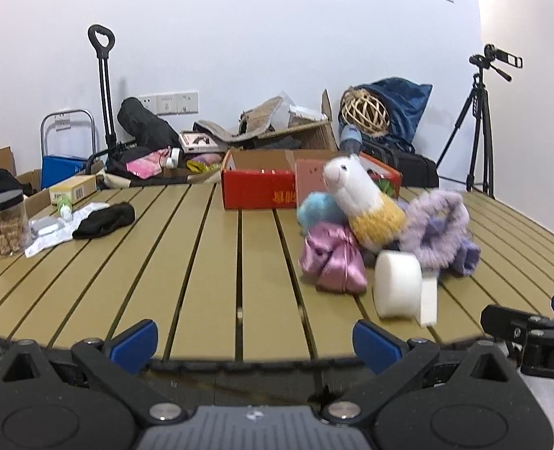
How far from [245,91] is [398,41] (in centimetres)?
76.4

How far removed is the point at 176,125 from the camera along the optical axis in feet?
3.98

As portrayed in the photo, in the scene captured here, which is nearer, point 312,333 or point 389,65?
point 312,333

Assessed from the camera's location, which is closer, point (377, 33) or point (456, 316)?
point (456, 316)

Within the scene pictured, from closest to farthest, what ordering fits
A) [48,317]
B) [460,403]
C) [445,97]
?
[460,403] → [48,317] → [445,97]

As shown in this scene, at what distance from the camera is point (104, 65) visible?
0.87 metres

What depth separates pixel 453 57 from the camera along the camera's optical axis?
3.954 ft

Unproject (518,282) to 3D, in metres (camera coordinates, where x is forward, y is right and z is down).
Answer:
(0.339, 0.356, 0.074)

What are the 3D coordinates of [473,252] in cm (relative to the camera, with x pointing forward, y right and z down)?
(34.3, 26.1, 3.1)

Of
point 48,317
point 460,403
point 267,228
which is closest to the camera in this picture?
point 460,403

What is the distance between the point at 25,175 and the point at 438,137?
2028 millimetres

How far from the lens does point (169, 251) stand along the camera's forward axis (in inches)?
15.82

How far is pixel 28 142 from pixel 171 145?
0.84m

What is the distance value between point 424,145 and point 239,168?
107.4 centimetres

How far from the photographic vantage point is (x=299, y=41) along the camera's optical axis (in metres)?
1.14

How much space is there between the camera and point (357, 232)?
34.7 centimetres

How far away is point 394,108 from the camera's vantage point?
1.07m

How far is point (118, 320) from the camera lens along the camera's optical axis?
0.26 m

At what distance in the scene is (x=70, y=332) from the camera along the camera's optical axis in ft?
0.77

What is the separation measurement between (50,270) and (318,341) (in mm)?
364

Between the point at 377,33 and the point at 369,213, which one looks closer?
the point at 369,213

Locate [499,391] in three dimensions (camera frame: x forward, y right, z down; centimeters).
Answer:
(5.4, 5.8, 4.0)

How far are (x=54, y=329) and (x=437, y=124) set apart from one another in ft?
5.38
